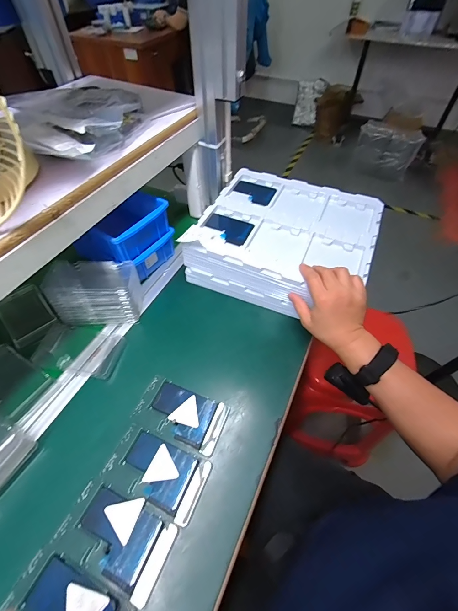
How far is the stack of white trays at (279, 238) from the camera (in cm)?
56.7
